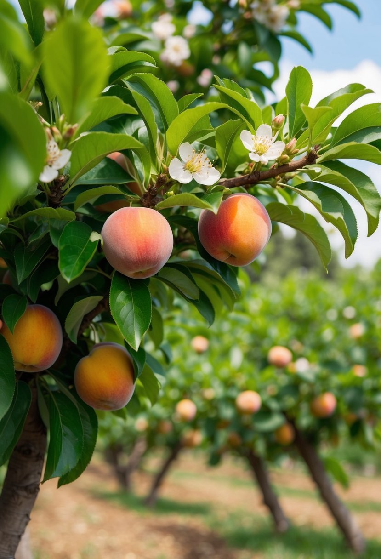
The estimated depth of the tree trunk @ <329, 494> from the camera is 2071 millimetres.
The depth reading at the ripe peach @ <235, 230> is 713 millimetres.
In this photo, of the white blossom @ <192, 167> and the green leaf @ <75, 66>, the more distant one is the white blossom.
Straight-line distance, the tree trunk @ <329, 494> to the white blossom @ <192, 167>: 1572 millimetres.
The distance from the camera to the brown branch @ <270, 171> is 744 millimetres.
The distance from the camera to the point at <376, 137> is 731 millimetres.
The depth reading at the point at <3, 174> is 496 millimetres.
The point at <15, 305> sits 728 millimetres from the camera.
